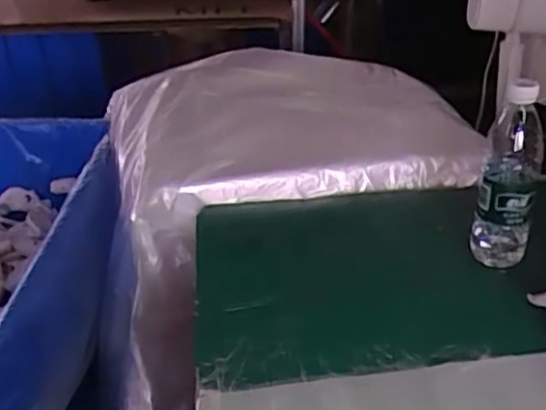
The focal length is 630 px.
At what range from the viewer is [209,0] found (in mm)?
1969

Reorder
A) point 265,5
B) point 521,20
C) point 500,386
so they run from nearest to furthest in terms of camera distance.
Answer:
point 500,386 → point 521,20 → point 265,5

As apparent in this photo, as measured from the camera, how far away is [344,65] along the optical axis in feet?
4.17

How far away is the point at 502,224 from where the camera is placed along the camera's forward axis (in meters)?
0.75

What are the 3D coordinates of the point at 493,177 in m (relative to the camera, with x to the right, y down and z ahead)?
(0.269, -0.033, 0.777)

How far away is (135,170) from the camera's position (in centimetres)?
99.3

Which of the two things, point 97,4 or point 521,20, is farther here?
point 97,4

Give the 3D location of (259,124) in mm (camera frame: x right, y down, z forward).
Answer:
(-23, -135, 1061)

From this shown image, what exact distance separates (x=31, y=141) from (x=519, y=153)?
0.93 m

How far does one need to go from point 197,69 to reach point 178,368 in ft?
1.88

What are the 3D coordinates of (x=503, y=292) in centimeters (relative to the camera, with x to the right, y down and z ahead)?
(26.9, 10.2, 74.1)

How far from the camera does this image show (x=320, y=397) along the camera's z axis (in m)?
0.61

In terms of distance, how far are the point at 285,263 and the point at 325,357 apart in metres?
0.25

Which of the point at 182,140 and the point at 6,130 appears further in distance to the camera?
the point at 6,130

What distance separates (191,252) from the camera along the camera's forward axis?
946mm

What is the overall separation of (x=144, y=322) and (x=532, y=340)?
1.636 feet

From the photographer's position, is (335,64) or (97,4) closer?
(335,64)

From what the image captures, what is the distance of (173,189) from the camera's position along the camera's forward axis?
3.059 feet

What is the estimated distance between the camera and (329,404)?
603mm

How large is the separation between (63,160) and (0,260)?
9.83 inches

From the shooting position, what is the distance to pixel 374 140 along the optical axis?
1.08 metres

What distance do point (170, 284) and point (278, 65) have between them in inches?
20.57

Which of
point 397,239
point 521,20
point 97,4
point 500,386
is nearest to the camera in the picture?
point 500,386
